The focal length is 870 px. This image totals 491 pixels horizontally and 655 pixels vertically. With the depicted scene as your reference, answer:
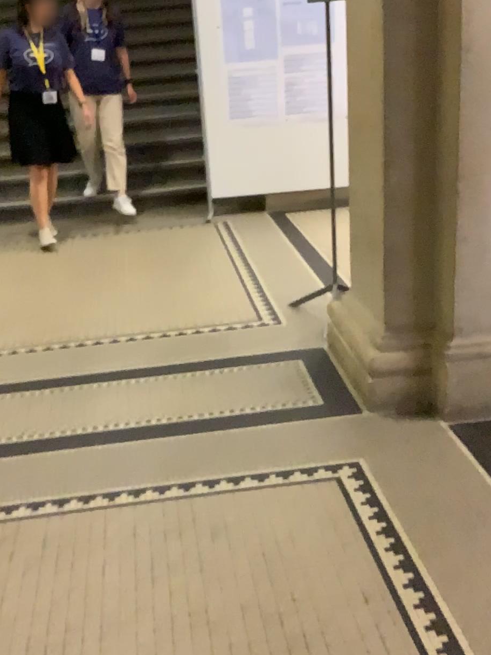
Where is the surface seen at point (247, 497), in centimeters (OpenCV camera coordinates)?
(0, 53, 270)

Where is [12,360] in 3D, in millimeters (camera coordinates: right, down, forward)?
(-1065, 151, 3937)

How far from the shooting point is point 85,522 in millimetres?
2611

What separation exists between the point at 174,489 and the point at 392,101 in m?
1.50

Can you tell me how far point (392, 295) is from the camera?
319 cm

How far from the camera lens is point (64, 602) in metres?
2.24

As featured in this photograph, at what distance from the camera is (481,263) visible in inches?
117

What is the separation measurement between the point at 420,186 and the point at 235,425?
108 cm

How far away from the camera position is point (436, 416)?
3.15 metres

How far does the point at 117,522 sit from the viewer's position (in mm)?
2603

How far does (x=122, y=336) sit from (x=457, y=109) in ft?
6.56

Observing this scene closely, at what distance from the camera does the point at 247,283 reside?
479cm

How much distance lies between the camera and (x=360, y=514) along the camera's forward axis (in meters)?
2.56

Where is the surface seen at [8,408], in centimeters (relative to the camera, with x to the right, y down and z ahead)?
(-95, 33, 344)

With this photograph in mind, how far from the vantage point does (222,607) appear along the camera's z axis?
219 cm
